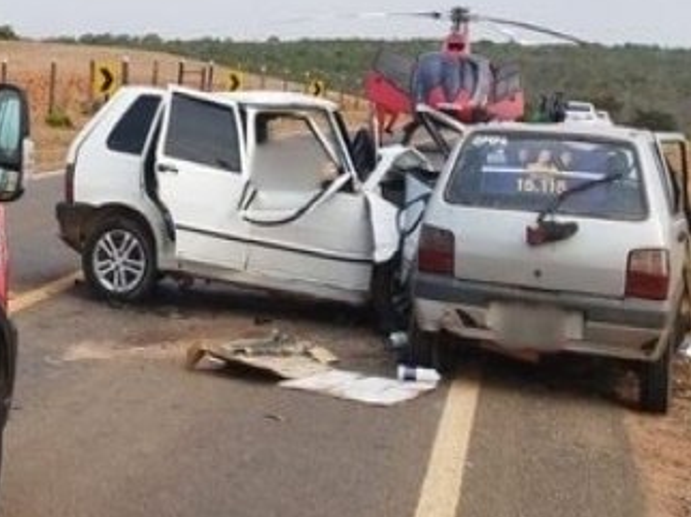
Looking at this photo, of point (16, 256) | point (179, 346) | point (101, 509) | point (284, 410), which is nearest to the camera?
point (101, 509)

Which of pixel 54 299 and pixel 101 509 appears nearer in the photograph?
pixel 101 509

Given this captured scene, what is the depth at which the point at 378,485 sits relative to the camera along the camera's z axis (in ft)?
21.6

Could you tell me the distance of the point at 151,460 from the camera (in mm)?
6697

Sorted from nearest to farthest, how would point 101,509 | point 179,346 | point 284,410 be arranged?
1. point 101,509
2. point 284,410
3. point 179,346

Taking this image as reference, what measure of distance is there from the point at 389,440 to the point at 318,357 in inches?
75.0

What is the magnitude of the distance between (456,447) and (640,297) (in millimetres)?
1648

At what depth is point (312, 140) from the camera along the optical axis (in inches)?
448

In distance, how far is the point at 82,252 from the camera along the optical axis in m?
10.9

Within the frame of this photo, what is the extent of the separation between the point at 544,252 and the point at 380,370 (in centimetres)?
140

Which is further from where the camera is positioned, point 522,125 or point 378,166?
point 378,166

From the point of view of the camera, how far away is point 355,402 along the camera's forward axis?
8206 mm

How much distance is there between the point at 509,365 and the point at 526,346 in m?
1.13

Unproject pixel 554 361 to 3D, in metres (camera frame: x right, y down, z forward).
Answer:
(1.40, 0.69, 9.77)

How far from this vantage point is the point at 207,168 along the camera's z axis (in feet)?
35.2

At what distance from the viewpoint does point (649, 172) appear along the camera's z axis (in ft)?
29.0

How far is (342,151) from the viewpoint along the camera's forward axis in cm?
1104

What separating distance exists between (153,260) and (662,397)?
4017 millimetres

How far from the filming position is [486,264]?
28.1ft

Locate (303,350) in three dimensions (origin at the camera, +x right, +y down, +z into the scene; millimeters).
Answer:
(-268, 589, 9323)

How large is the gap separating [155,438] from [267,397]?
121 cm

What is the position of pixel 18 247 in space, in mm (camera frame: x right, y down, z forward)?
(-2969, -97, 13123)

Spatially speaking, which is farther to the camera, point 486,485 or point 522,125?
point 522,125
